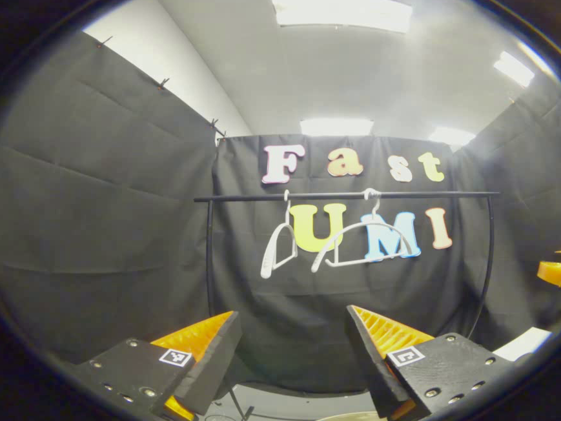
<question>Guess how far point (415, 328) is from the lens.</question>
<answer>about 75.3cm</answer>
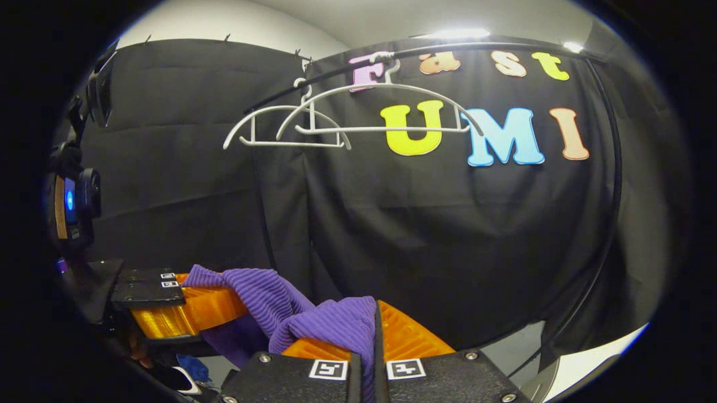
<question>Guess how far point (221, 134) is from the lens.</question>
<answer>about 83.6cm</answer>
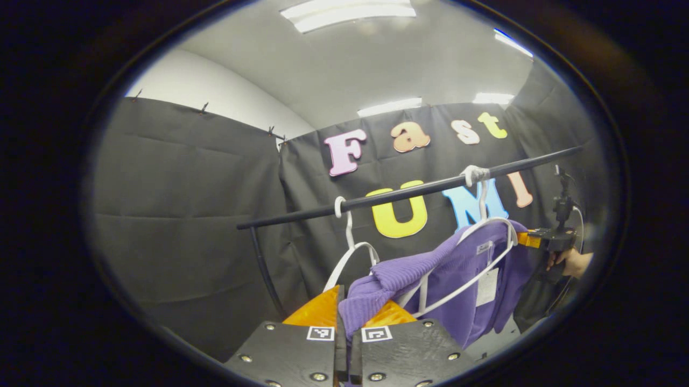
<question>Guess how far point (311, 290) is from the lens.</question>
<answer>about 86.9cm</answer>
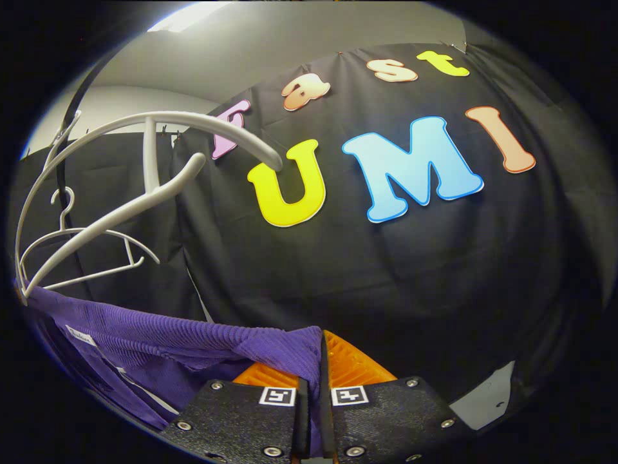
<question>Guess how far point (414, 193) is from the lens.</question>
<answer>about 48.8cm</answer>
